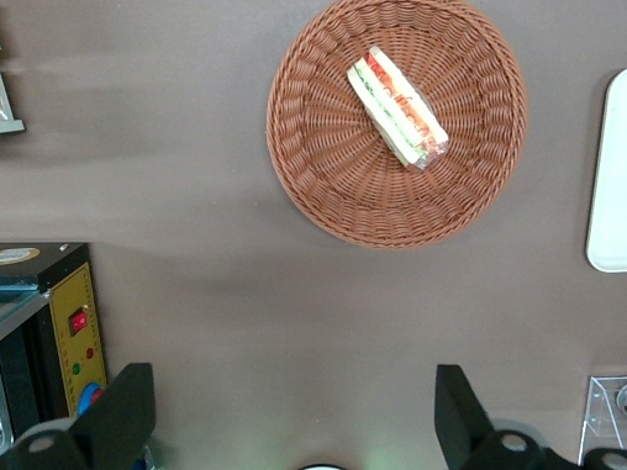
camera-to-point at (219, 253) distance ... 642 mm
measured depth of the point at (168, 289) ... 659 mm
the point at (586, 300) to the point at (10, 106) straight line ... 781 mm
Distance (the point at (498, 3), the point at (219, 253)) ... 463 mm
the point at (498, 3) depth (from camera) ... 540 mm
the point at (326, 228) depth value ... 573 mm
